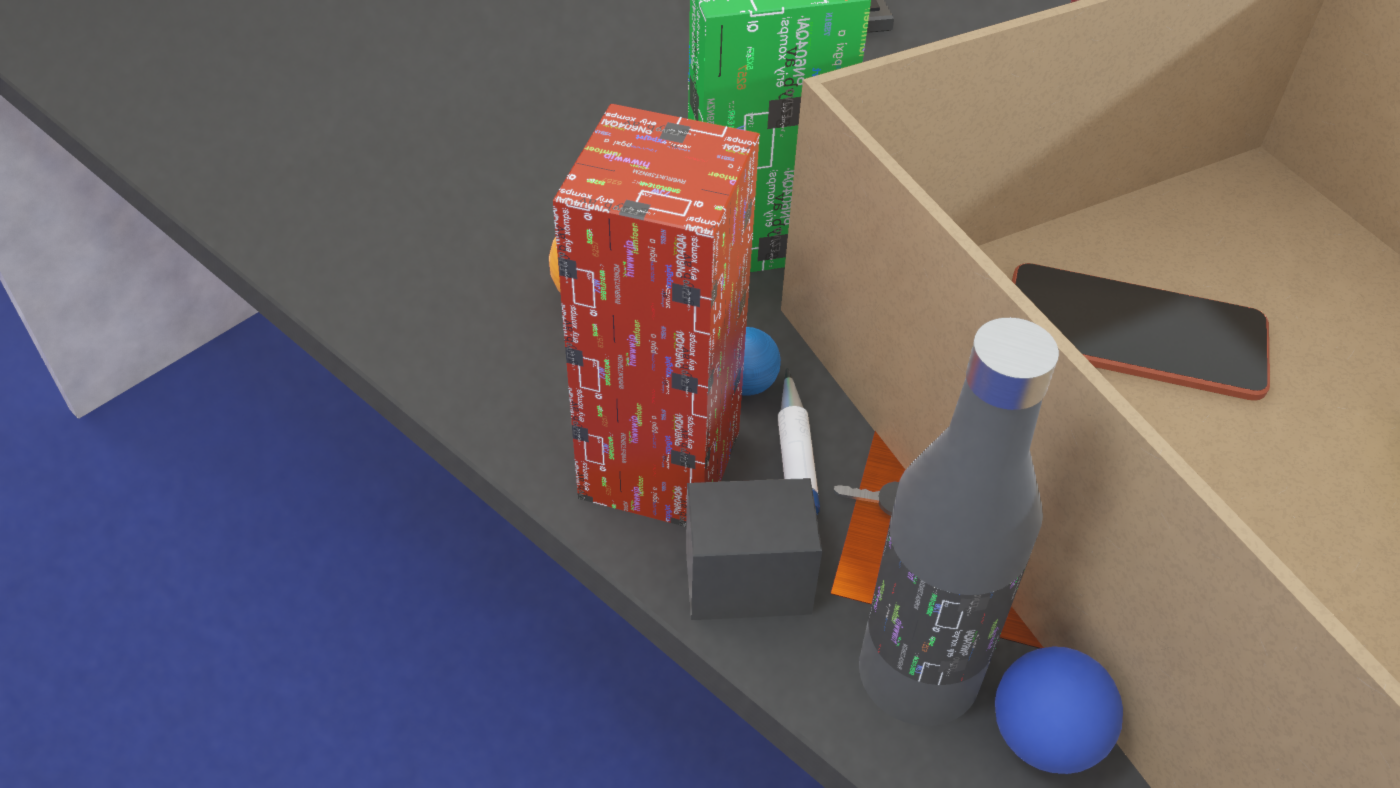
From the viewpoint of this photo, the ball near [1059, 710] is 0.555 m away.
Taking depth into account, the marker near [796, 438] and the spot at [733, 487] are 0.087 m apart.
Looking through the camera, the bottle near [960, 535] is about 0.499 m away.
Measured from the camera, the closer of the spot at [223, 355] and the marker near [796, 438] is the marker near [796, 438].
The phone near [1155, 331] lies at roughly 0.772 m from the camera.
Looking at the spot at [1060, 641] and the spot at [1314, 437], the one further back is the spot at [1314, 437].
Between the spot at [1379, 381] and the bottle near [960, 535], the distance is 0.406 m.
